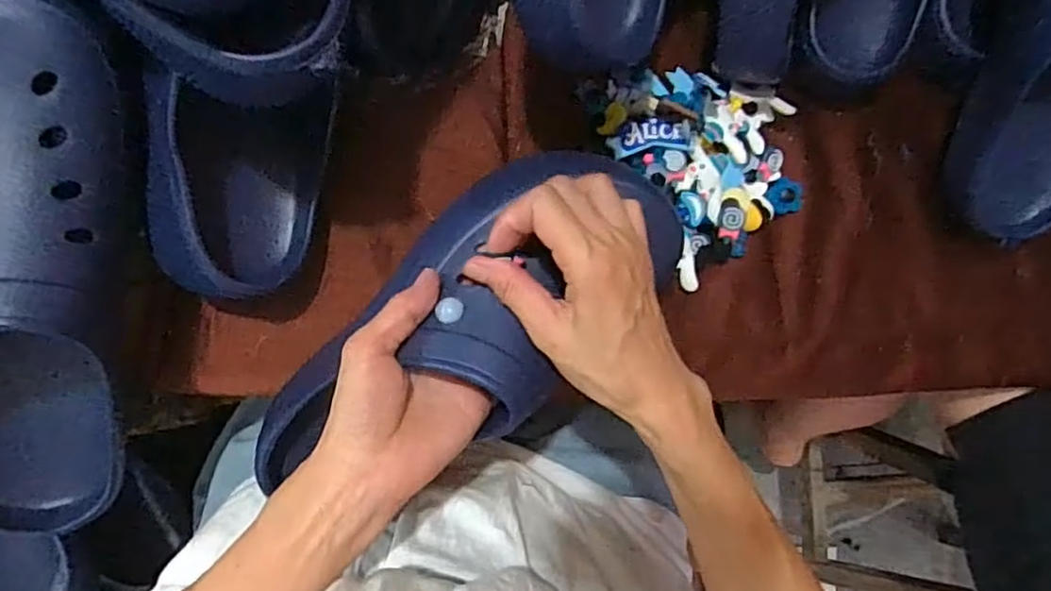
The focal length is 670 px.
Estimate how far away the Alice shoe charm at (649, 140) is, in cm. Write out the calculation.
Endpoints: (606, 142), (690, 131)
True span ≈ 5.5 cm
Span in pixels = √((690 - 606)² + (142 - 131)²) = 85 px
Distance = focal length × true span / span in pixels = 670 × 5.5 / 85 = 43.4 cm
